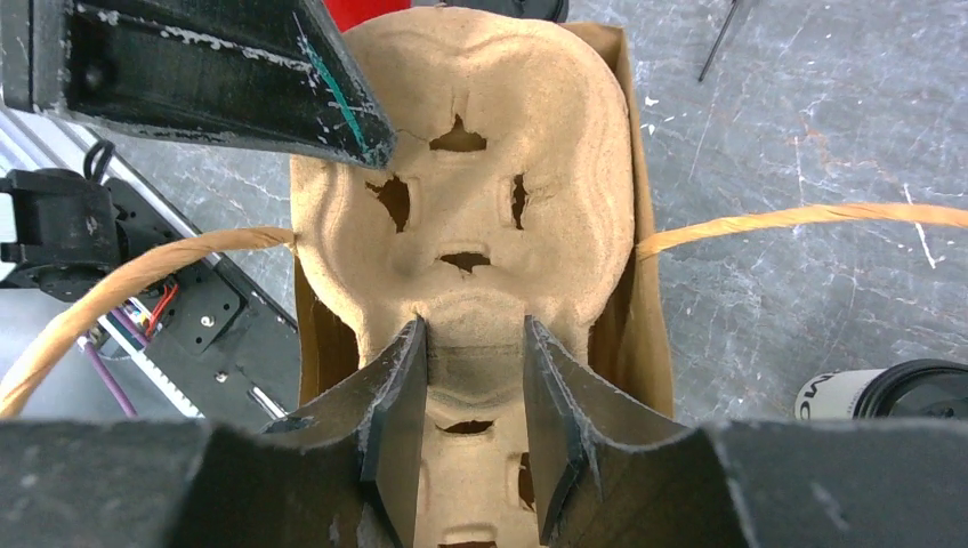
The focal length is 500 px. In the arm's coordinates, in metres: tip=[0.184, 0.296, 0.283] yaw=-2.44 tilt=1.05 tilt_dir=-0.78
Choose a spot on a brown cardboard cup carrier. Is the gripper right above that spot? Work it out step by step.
Brown cardboard cup carrier: pixel (630, 360)
Spot straight below the gripper: (477, 331)
Error right in the image ≈ 0.050 m
Error up in the image ≈ -0.009 m
Image right, in the arm's axes = (cos(yaw), sin(yaw)) = (cos(-2.44), sin(-2.44)) = (-0.764, -0.645)
Image up, in the arm's axes = (-sin(yaw), cos(yaw)) = (0.645, -0.764)
Move = error right × image right + error up × image up = 0.050 × (-0.764, -0.645) + (-0.009) × (0.645, -0.764) = (-0.044, -0.025) m
Target = tip + move = (0.184, 0.296) + (-0.044, -0.025) = (0.140, 0.271) m
Length of the move = √((-0.044)² + (-0.025)²) = 0.051 m
Lined up (within 0.02 m)? 0.051 ≥ 0.02, so no
